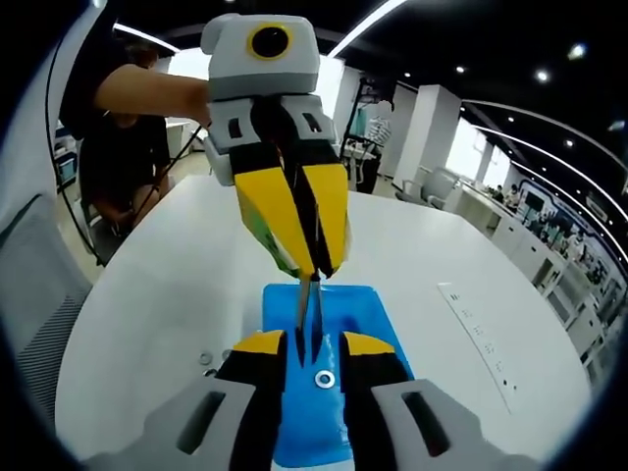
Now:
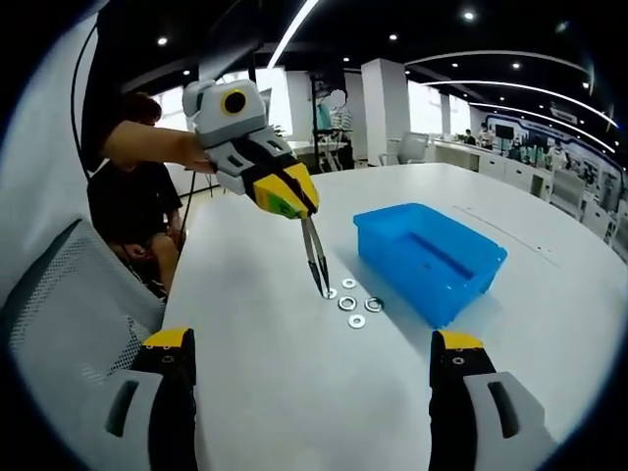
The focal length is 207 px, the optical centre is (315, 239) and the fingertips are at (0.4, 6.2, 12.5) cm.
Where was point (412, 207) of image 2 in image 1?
[365, 292]
